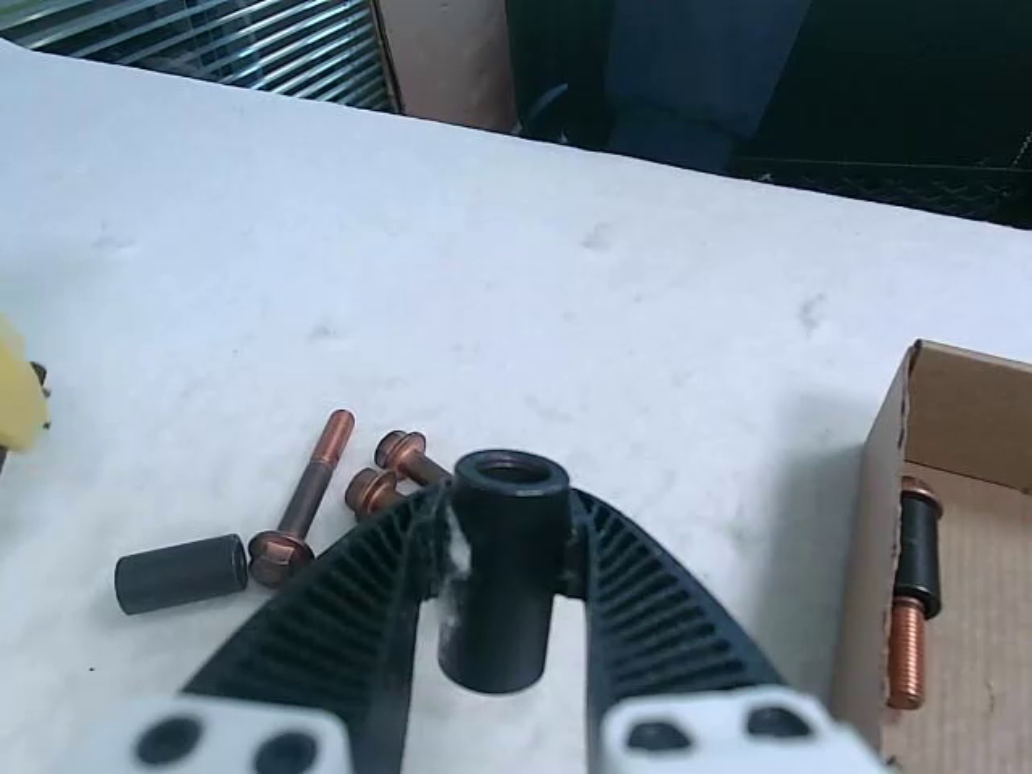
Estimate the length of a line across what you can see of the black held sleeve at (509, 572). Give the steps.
Actual size ≈ 4.3 cm
Edges: (501, 693), (518, 452)
Size in pixels = √((518 − 501)² + (693 − 452)²) = 242 px
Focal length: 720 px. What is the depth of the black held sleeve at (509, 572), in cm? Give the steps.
Depth = focal length × actual size ÷ size in pixels = 720 × 4.3 ÷ 242 = 12.8 cm
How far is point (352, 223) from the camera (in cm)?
39.0
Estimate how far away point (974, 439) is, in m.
0.250
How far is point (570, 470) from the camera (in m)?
0.262
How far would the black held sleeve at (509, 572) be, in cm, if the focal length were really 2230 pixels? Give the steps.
Depth = focal length × actual size ÷ size in pixels = 2230 × 4.3 ÷ 242 = 39.6 cm
